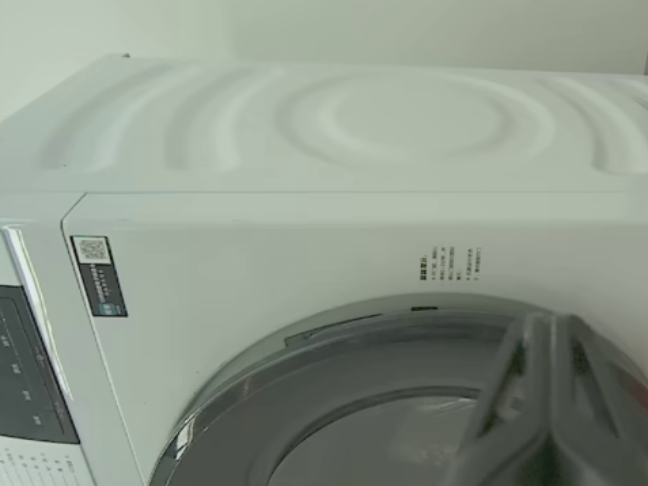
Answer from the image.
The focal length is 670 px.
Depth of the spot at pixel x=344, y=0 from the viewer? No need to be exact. 105 centimeters
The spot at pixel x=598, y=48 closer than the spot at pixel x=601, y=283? No
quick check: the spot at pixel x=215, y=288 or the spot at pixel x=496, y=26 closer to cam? The spot at pixel x=215, y=288
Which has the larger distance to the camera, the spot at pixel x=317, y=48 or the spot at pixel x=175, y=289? The spot at pixel x=317, y=48
